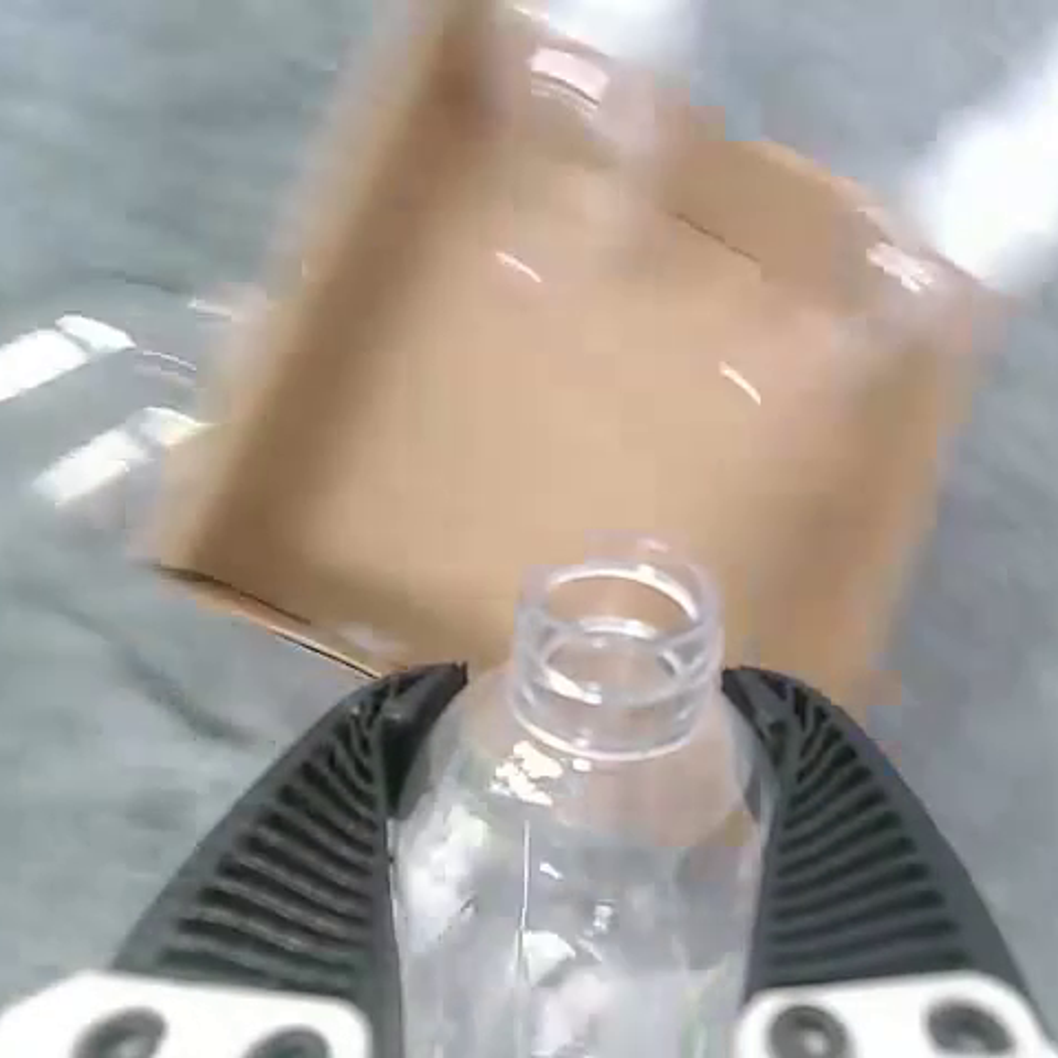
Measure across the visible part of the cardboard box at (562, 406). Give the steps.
True size ≈ 17.1 cm
Edge pixels: (289, 276), (902, 569)
Apparent size = sqrt((902 - 289)^2 + (569 - 276)^2) = 679 px
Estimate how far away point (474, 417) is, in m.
0.281
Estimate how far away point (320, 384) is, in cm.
26.7
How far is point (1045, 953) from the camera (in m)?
0.289
